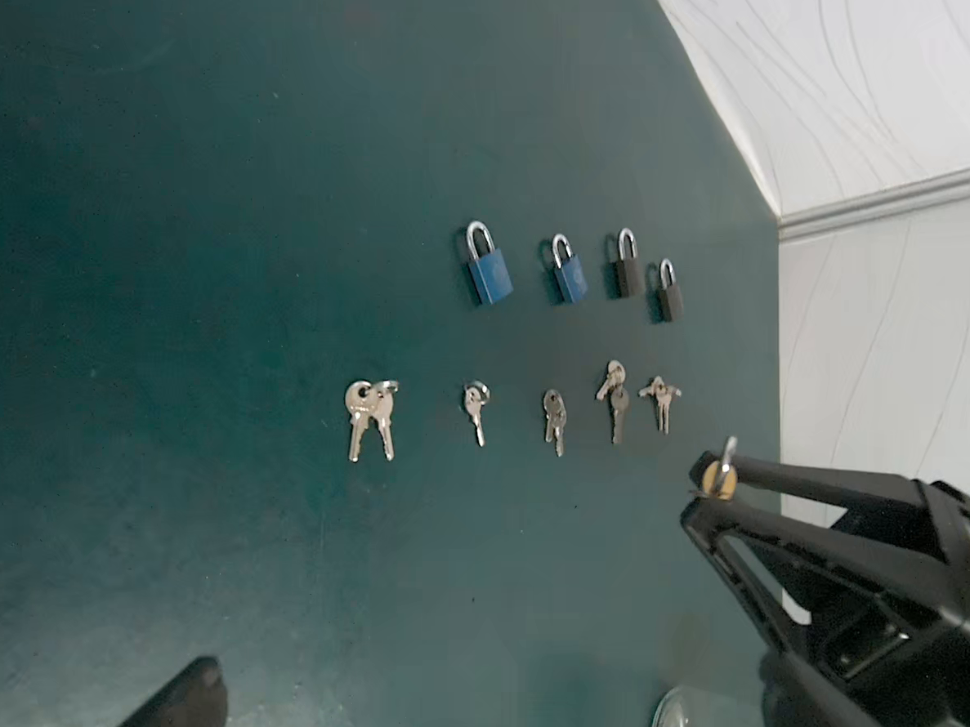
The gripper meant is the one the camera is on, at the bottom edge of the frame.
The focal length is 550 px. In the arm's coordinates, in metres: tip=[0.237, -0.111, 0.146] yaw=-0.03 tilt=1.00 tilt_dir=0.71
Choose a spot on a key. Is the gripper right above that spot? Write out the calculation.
Key: pixel (476, 395)
Where the gripper would land: (169, 580)
Offset right in the image ≈ 0.148 m
Offset up in the image ≈ 0.069 m
Image right, in the arm's axes = (cos(yaw), sin(yaw)) = (cos(-0.03), sin(-0.03)) = (1.000, -0.030)
Image up, in the arm's axes = (-sin(yaw), cos(yaw)) = (0.030, 1.000)
Move = offset right × image right + offset up × image up = 0.148 × (1.000, -0.030) + 0.069 × (0.030, 1.000) = (0.150, 0.065) m
New position = tip + move = (0.237, -0.111) + (0.150, 0.065) = (0.387, -0.046) m
Length of the move = √(0.150² + 0.065²) = 0.163 m
Lined up (within 0.02 m)? 0.163 ≥ 0.02, so no
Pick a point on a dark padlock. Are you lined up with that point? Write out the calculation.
Dark padlock: pixel (628, 273)
Where the gripper would land: (169, 580)
Offset right in the image ≈ 0.313 m
Offset up in the image ≈ 0.172 m
Image right, in the arm's axes = (cos(yaw), sin(yaw)) = (cos(-0.03), sin(-0.03)) = (1.000, -0.030)
Image up, in the arm's axes = (-sin(yaw), cos(yaw)) = (0.030, 1.000)
Move = offset right × image right + offset up × image up = 0.313 × (1.000, -0.030) + 0.172 × (0.030, 1.000) = (0.318, 0.163) m
New position = tip + move = (0.237, -0.111) + (0.318, 0.163) = (0.555, 0.052) m
Length of the move = √(0.318² + 0.163²) = 0.357 m
Lined up (within 0.02 m)? 0.357 ≥ 0.02, so no
